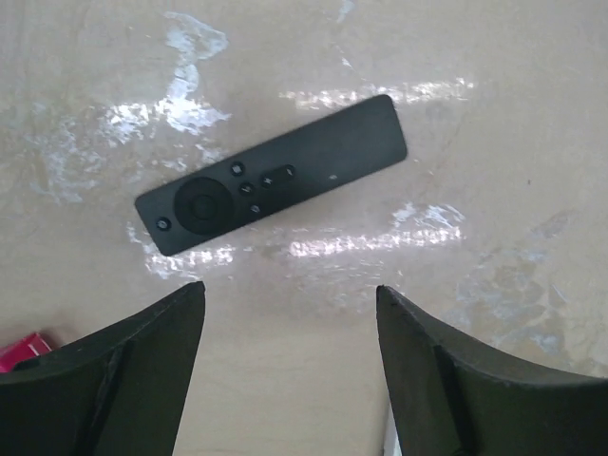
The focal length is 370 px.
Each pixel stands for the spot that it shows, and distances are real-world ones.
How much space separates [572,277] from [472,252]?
0.259 feet

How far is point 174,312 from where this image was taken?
0.369ft

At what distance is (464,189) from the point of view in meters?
0.23

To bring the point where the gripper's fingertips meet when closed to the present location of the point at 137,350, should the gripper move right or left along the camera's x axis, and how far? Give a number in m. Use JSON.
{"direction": "left", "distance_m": 0.033}

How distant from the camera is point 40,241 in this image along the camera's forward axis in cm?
21.1

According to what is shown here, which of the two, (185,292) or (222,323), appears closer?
(185,292)

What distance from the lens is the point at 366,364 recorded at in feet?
0.84

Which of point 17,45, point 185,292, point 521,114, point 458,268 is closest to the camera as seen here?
point 185,292

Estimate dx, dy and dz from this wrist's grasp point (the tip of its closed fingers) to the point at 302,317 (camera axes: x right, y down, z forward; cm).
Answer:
(0.3, 3.2, 9.3)

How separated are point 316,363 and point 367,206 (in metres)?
0.11

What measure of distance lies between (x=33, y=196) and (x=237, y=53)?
13.8 centimetres

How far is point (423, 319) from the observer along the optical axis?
0.10 metres

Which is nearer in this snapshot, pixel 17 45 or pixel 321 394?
pixel 17 45

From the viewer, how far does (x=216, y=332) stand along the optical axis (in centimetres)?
23.8

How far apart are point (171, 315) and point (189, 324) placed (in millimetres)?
18

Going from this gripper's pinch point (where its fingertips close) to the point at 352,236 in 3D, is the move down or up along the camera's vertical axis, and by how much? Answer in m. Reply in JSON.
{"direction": "up", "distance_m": 0.021}

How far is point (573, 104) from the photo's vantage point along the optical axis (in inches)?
8.61

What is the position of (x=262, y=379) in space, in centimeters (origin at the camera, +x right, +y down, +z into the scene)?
(-3.2, 10.1, 25.2)

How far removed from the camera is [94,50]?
187mm

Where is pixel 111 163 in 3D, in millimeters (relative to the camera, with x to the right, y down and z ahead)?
(-109, -37, 203)

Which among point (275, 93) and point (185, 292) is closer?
point (185, 292)

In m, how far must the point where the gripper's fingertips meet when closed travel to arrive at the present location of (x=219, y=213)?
0.08

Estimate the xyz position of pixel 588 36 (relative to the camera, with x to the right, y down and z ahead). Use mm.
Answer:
(158, -110, 208)

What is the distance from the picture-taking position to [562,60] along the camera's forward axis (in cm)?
21.1

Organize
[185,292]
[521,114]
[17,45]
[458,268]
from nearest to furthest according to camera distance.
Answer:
[185,292] → [17,45] → [521,114] → [458,268]

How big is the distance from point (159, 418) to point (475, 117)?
21.5 centimetres

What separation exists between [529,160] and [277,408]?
0.768 feet
